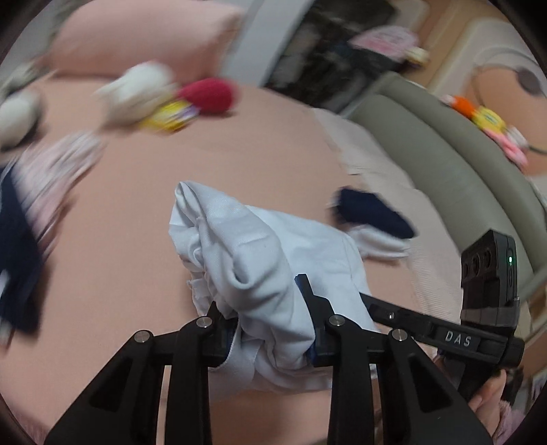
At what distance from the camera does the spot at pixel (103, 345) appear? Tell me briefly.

I'd say 146 mm.

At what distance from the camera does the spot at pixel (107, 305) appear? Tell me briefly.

I'd say 174 mm.

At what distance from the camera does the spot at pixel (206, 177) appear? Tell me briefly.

I'd say 372 mm.

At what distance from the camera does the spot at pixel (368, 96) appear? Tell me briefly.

I'd say 1201 mm.

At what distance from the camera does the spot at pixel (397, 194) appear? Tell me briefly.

I'd say 693 mm.

